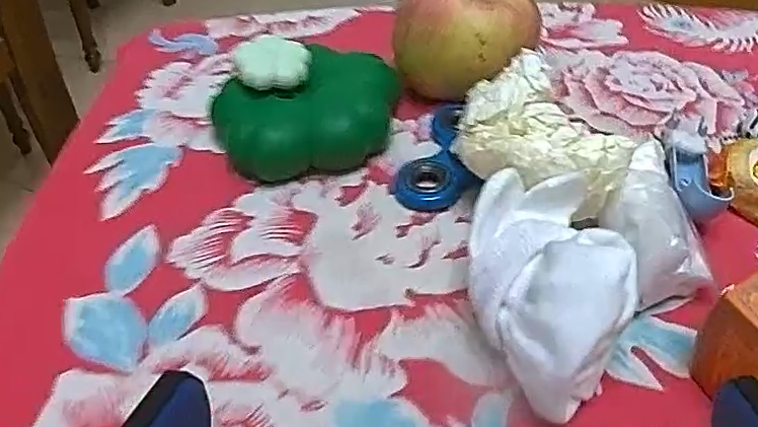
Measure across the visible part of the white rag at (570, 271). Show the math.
Actual span ≈ 5.2 cm
Edges: (482, 328), (623, 238)
Apparent span = √((623 - 482)² + (328 - 238)²) = 167 px
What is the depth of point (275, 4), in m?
1.677
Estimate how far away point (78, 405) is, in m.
0.187
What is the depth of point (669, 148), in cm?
27.7
